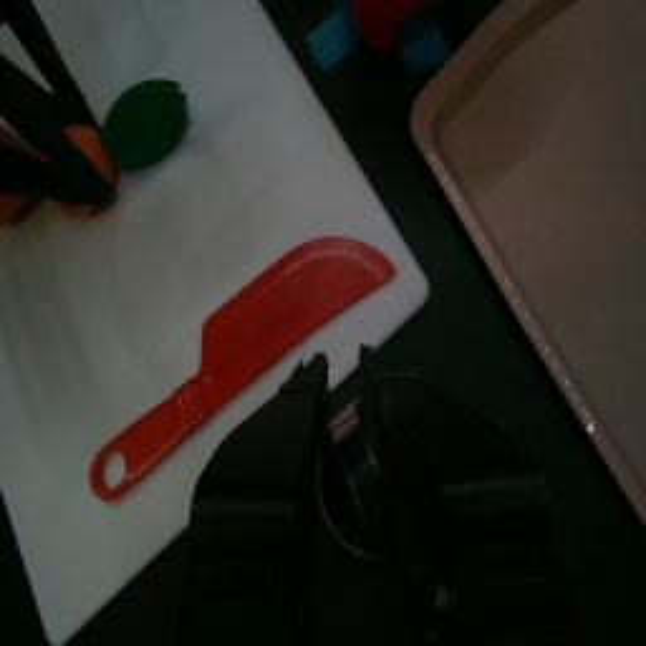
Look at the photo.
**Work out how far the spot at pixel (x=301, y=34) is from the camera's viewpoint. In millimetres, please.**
Looks like 247mm.

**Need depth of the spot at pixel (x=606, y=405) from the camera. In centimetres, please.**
About 18.2cm from the camera.

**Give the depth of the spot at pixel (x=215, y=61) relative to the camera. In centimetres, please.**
Estimated at 25.6cm.

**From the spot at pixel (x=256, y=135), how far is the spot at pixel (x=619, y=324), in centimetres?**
Estimated: 20.9cm.

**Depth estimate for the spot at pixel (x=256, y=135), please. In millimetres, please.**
The depth is 242mm.

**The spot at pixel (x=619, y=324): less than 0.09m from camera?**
no

